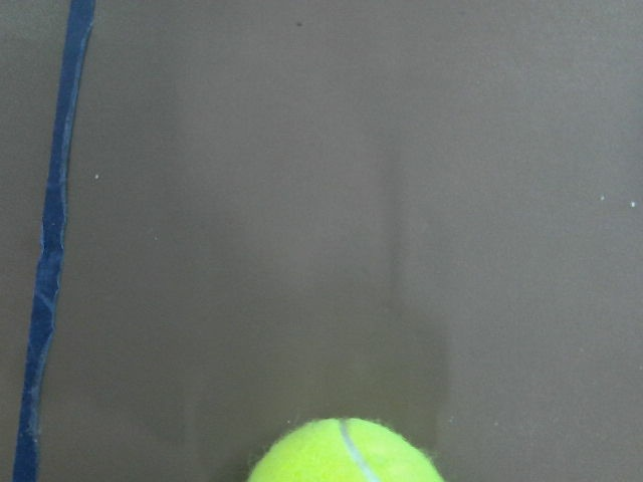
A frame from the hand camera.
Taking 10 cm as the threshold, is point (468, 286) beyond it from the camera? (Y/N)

Y

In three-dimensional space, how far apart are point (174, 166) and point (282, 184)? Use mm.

42 mm

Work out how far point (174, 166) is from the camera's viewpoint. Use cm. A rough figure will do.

18 cm

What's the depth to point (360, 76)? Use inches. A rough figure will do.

7 in

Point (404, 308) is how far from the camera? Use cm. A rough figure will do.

18 cm

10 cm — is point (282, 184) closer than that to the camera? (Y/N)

N

